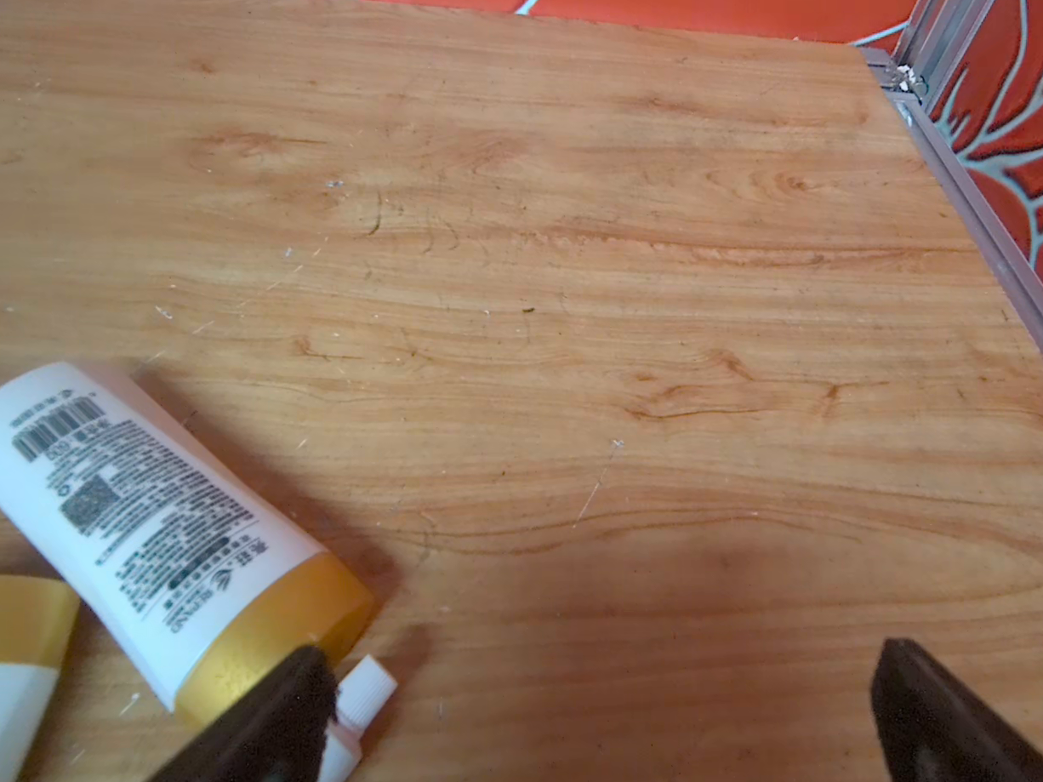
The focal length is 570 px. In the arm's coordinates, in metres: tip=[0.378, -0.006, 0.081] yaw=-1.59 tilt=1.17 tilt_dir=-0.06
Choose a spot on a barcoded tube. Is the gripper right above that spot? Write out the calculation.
Barcoded tube: at (160, 520)
Going straight down, the gripper lands at: (578, 742)
Offset right in the picture ≈ -0.110 m
Offset up in the picture ≈ 0.038 m
Picture right, in the arm's axes = (cos(yaw), sin(yaw)) = (cos(-1.59), sin(-1.59)) = (-0.019, -1.000)
Picture up, in the arm's axes = (-sin(yaw), cos(yaw)) = (1.000, -0.019)
Move = offset right × picture right + offset up × picture up = -0.110 × (-0.019, -1.000) + 0.038 × (1.000, -0.019) = (0.040, 0.109) m
Goal = tip + move = (0.378, -0.006) + (0.040, 0.109) = (0.418, 0.103) m
Length of the move = √(0.040² + 0.109²) = 0.116 m
Lined up (within 0.02 m)? 0.116 ≥ 0.02, so no
